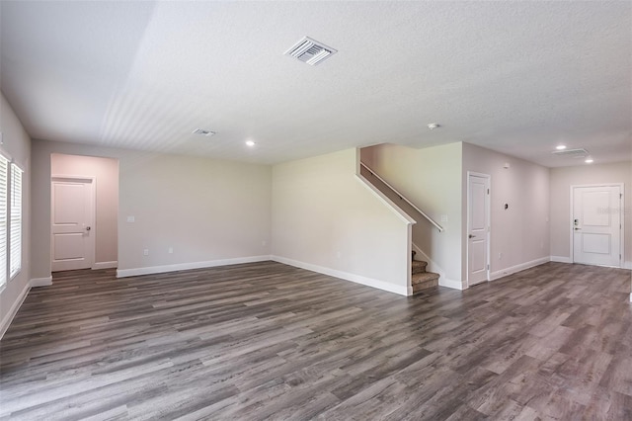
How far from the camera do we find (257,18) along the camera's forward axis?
1.93 m

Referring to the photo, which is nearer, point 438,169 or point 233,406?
point 233,406

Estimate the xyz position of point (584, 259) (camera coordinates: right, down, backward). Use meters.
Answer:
(6.75, 1.23, -7.92)

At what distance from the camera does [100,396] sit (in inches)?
89.0

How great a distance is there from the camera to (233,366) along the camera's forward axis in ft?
8.96

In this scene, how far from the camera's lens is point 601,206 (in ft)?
24.9

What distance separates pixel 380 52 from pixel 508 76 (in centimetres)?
124

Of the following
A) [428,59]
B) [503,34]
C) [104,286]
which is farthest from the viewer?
[104,286]

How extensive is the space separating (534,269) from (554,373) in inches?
214

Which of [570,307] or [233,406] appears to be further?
[570,307]

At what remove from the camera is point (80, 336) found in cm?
332

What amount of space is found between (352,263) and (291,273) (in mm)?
1375

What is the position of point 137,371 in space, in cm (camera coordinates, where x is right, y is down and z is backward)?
(-149, 134, -262)

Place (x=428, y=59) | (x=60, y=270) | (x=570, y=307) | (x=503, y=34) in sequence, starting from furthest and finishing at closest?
(x=60, y=270), (x=570, y=307), (x=428, y=59), (x=503, y=34)

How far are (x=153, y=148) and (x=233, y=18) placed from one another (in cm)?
502

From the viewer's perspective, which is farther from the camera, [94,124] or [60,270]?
[60,270]

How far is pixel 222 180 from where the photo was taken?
298 inches

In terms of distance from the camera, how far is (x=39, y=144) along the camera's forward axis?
216 inches

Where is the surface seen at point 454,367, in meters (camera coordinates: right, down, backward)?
(1.20, 1.36, -2.72)

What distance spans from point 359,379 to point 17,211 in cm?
472

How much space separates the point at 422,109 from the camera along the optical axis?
3.63m

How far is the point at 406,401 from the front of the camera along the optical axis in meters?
2.23

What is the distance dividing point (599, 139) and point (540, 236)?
11.6ft
